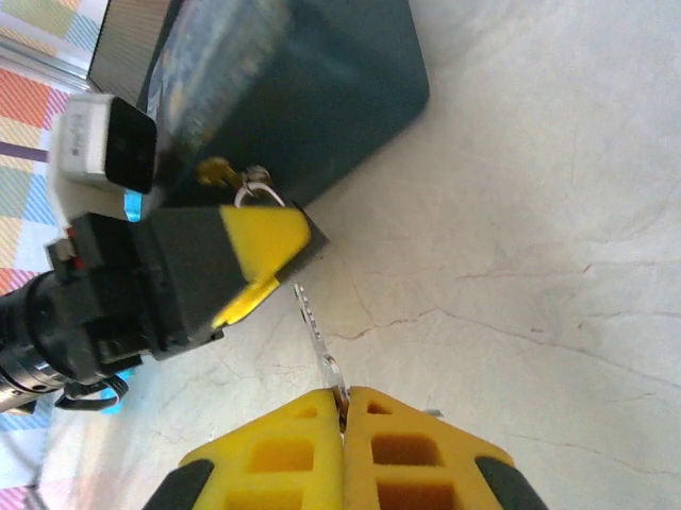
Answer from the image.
A string stretched from the starry-night tin @ (319, 85) to the padlock @ (247, 185) would measure six centimetres.
Depth-wise, of the starry-night tin @ (319, 85) and the padlock @ (247, 185), the nearer is the starry-night tin.
Of the two, the point at (25, 397) and the point at (258, 111), the farther is the point at (25, 397).
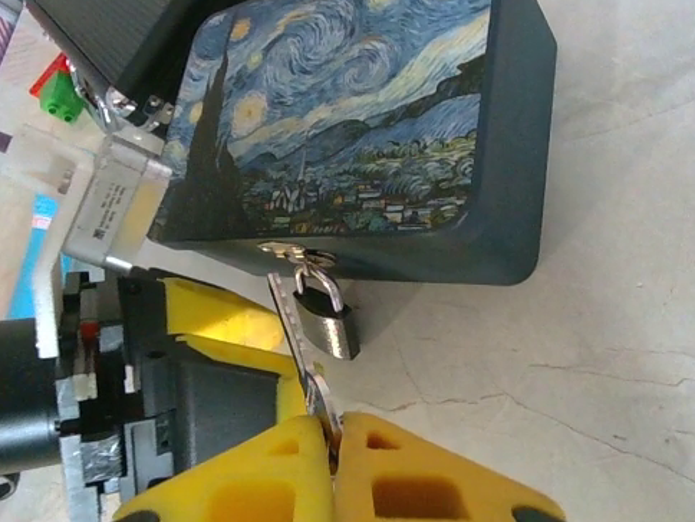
A string stretched from the point at (665, 466) to the painted tin @ (358, 107) would measure sixteen centimetres.
Depth-wise, of the point at (665, 466) and the point at (523, 332), the nearer is the point at (665, 466).
Of the two, the painted tin @ (358, 107) and the point at (318, 354), the farther is the point at (318, 354).
